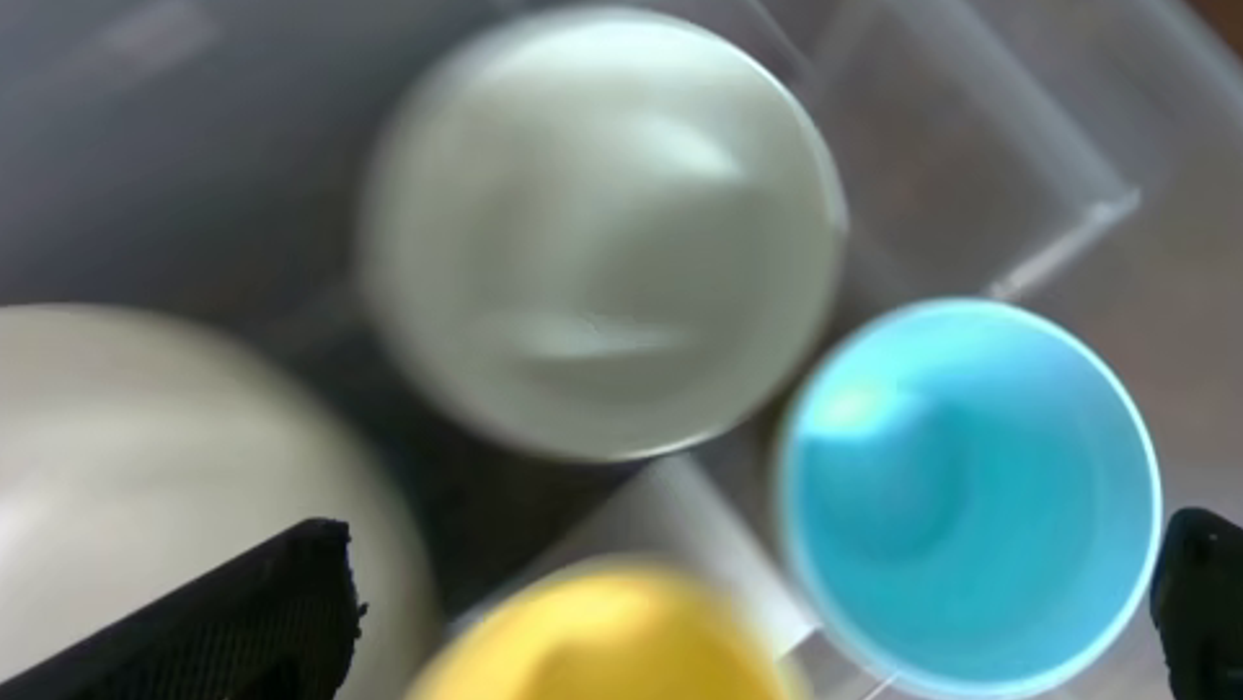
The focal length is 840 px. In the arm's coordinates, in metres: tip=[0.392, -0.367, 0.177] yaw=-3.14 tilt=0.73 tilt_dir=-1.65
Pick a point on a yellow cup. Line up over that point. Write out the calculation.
Yellow cup: pixel (603, 662)
Going straight down, the gripper lands at: (691, 518)
Offset right in the picture ≈ -0.017 m
Offset up in the picture ≈ -0.021 m
Picture right, in the arm's axes = (cos(yaw), sin(yaw)) = (cos(-3.14), sin(-3.14)) = (-1.000, -0.002)
Picture up, in the arm's axes = (-sin(yaw), cos(yaw)) = (0.002, -1.000)
Move = offset right * picture right + offset up * picture up = -0.017 * (-1.000, -0.002) + (-0.021) * (0.002, -1.000) = (0.017, 0.021) m
New position = tip + move = (0.392, -0.367) + (0.017, 0.021) = (0.409, -0.346) m
Distance to move = sqrt(0.017^2 + 0.021^2) = 0.027 m
Lined up before the move (within 0.02 m)? 0.027 >= 0.02, so no
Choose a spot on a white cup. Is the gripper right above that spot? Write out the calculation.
White cup: pixel (603, 220)
Going straight down, the gripper lands at: (691, 518)
Offset right in the picture ≈ -0.028 m
Offset up in the picture ≈ 0.081 m
Picture right, in the arm's axes = (cos(yaw), sin(yaw)) = (cos(-3.14), sin(-3.14)) = (-1.000, -0.002)
Picture up, in the arm's axes = (-sin(yaw), cos(yaw)) = (0.002, -1.000)
Move = offset right * picture right + offset up * picture up = -0.028 * (-1.000, -0.002) + 0.081 * (0.002, -1.000) = (0.028, -0.081) m
New position = tip + move = (0.392, -0.367) + (0.028, -0.081) = (0.420, -0.448) m
Distance to move = sqrt(0.028^2 + (-0.081)^2) = 0.086 m
Lined up (within 0.02 m)? 0.086 >= 0.02, so no
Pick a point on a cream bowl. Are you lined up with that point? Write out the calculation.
Cream bowl: pixel (83, 494)
Going straight down, the gripper lands at: (691, 518)
Offset right in the picture ≈ -0.137 m
Offset up in the picture ≈ 0.005 m
Picture right, in the arm's axes = (cos(yaw), sin(yaw)) = (cos(-3.14), sin(-3.14)) = (-1.000, -0.002)
Picture up, in the arm's axes = (-sin(yaw), cos(yaw)) = (0.002, -1.000)
Move = offset right * picture right + offset up * picture up = -0.137 * (-1.000, -0.002) + 0.005 * (0.002, -1.000) = (0.137, -0.005) m
New position = tip + move = (0.392, -0.367) + (0.137, -0.005) = (0.529, -0.372) m
Distance to move = sqrt(0.137^2 + (-0.005)^2) = 0.137 m
Lined up (within 0.02 m)? 0.137 >= 0.02, so no
